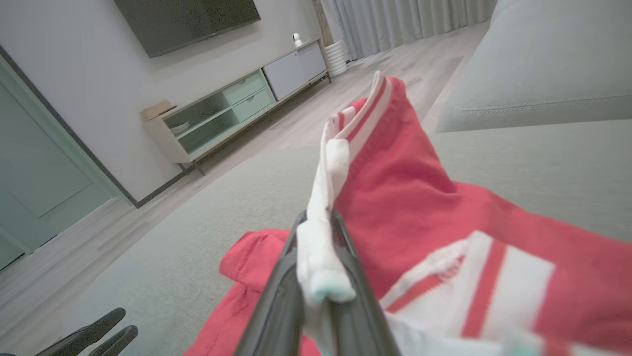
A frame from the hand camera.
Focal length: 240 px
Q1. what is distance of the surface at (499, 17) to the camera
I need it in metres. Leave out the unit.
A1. 0.844

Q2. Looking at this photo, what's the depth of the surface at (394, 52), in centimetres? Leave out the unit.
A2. 297.5

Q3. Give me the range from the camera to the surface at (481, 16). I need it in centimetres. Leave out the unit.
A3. 254.8

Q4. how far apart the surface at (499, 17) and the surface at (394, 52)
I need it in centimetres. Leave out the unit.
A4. 243.3

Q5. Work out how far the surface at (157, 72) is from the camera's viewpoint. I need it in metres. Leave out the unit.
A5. 1.876

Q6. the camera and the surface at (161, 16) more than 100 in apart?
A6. No.

